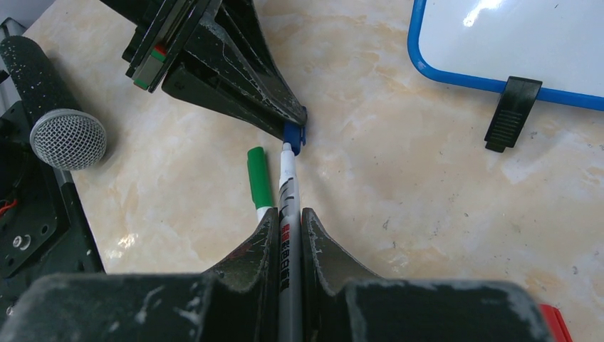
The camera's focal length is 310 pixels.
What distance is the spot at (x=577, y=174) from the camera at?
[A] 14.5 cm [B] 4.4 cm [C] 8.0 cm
[A] 14.5 cm
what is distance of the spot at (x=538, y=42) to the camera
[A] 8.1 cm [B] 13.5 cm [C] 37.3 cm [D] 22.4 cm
[B] 13.5 cm
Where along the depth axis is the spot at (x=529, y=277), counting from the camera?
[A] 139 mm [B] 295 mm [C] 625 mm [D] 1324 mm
[A] 139 mm
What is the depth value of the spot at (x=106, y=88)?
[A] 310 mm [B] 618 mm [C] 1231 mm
[A] 310 mm
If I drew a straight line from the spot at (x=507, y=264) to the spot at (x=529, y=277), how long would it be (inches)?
0.4 in
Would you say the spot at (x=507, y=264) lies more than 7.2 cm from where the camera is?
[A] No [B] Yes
[B] Yes
